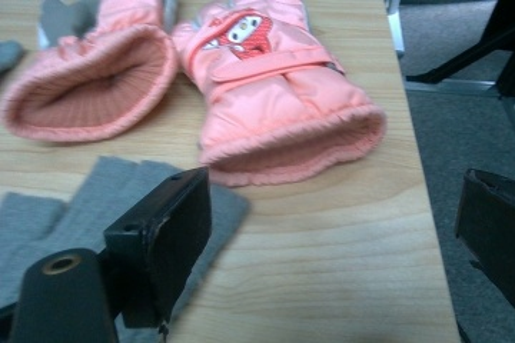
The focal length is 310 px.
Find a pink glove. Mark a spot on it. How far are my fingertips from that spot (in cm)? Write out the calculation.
Where the fingertips would meet: pixel (327, 189), depth ~ 11.2 cm
Pink glove: pixel (95, 82), depth ~ 18.9 cm
Ahead = object depth - fingertip depth = 18.9 - 11.2 = 7.7 cm
Right of the fingertips ~ -13.6 cm
Down from the fingertips ~ -6.1 cm
Total distance = sqrt(ahead**2 + right**2 + down**2) = sqrt(7.7**2 + (-13.6)**2 + (-6.1)**2) = 16.8 cm
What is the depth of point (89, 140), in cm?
19.2
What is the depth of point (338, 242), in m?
0.157
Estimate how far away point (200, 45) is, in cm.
20.8
